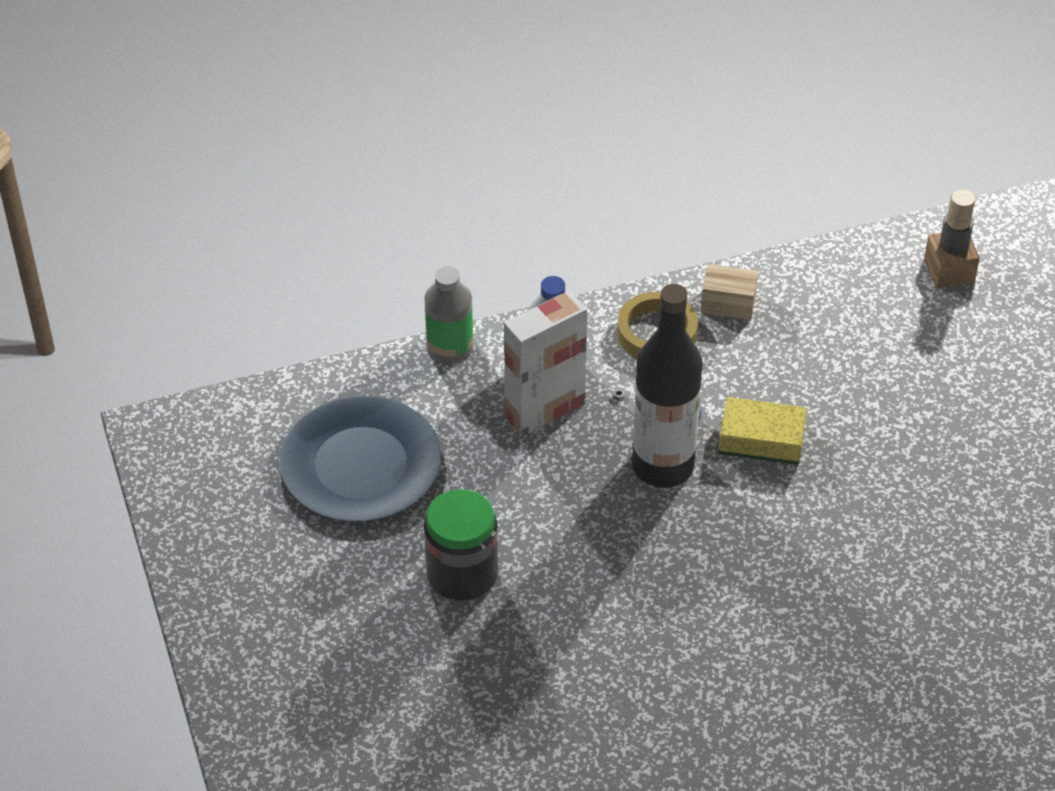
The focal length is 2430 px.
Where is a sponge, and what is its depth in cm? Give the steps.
Position in the image: (762, 431)
Edges: (722, 425), (803, 436)
Size in pixels = √((803 − 722)² + (436 − 425)²) = 82 px
Actual size ≈ 9.8 cm
Depth = focal length × actual size ÷ size in pixels = 2430 × 9.8 ÷ 82 = 290.4 cm
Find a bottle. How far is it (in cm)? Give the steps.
Position in the image: (448, 318)
Edges: (425, 316), (472, 314)
Size in pixels = √((472 − 425)² + (316 − 314)²) = 47 px
Actual size ≈ 5.8 cm
Depth = focal length × actual size ÷ size in pixels = 2430 × 5.8 ÷ 47 = 299.9 cm
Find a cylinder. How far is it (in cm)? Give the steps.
Position in the image: (961, 209)
Edges: (957, 229), (964, 189)
Size in pixels = √((964 − 957)² + (229 − 189)²) = 41 px
Actual size ≈ 5.1 cm
Depth = focal length × actual size ÷ size in pixels = 2430 × 5.1 ÷ 41 = 302.3 cm
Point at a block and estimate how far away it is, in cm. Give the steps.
Position in the image: (950, 264)
Edges: (925, 262), (977, 254)
Size in pixels = √((977 − 925)² + (262 − 254)²) = 53 px
Actual size ≈ 6.8 cm
Depth = focal length × actual size ÷ size in pixels = 2430 × 6.8 ÷ 53 = 311.8 cm
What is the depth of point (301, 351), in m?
3.909
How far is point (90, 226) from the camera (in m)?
4.094
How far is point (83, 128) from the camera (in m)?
4.250
